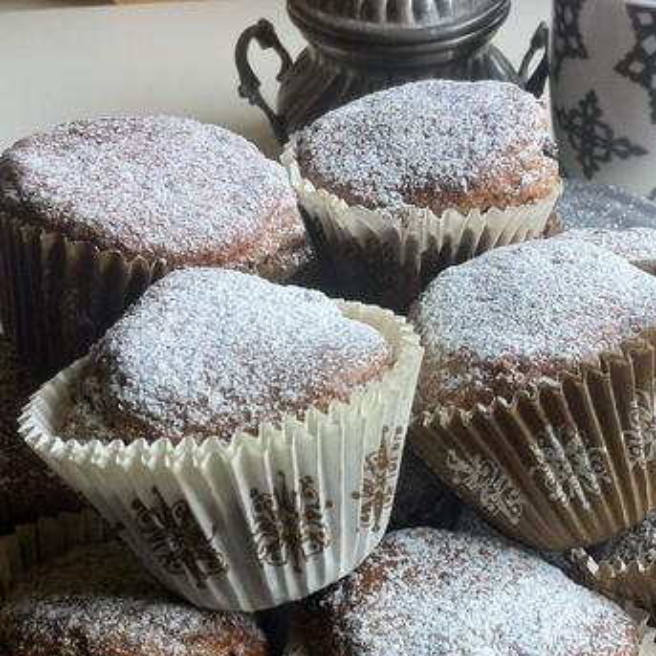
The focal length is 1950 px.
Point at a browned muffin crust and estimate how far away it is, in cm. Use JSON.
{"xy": [467, 639], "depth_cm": 37.0}
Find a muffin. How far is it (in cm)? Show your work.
Pixel: (236, 433)
Endpoints: (21, 429), (404, 437)
Size in pixels = √((404 - 21)² + (437 - 429)²) = 383 px
Physical size ≈ 7.3 cm
Depth = focal length × physical size / size in pixels = 1950 × 7.3 / 383 = 37.2 cm
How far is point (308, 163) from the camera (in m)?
0.457
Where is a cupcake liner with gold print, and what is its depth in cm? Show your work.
Pixel: (247, 486)
Endpoints: (94, 505), (396, 467)
Size in pixels = √((396 - 94)² + (505 - 467)²) = 304 px
Physical size ≈ 5.8 cm
Depth = focal length × physical size / size in pixels = 1950 × 5.8 / 304 = 37.2 cm
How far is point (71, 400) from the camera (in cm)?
38.4
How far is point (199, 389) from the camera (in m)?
0.366
